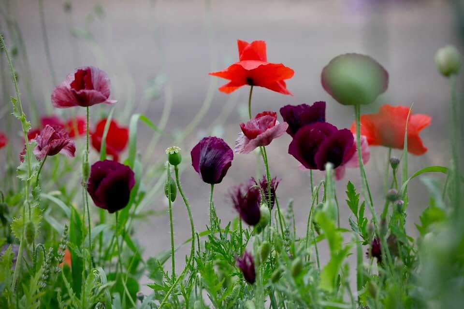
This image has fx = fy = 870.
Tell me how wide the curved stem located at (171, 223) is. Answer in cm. 0.3 cm
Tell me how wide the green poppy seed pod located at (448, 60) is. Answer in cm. 2.4 cm
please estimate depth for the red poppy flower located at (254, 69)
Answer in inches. 41.5 in
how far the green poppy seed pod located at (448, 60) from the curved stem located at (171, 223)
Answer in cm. 36.6 cm
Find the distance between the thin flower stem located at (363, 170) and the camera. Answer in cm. 92.7 cm
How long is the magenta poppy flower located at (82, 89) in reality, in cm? 7.3 cm
